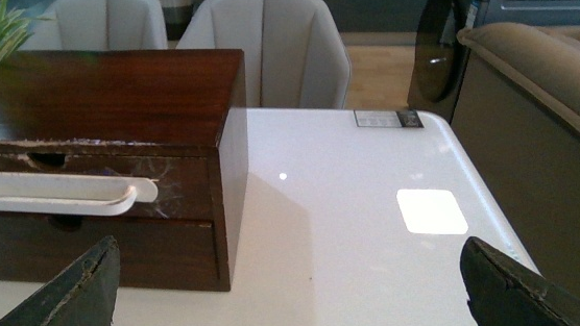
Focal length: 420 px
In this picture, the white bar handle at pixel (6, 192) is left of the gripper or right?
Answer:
left
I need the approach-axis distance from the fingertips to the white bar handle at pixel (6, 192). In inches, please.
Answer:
10.4
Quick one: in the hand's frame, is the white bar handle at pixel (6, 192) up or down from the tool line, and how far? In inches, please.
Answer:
down 6.6
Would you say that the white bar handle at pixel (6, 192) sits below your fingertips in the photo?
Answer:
no
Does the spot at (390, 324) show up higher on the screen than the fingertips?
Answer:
no
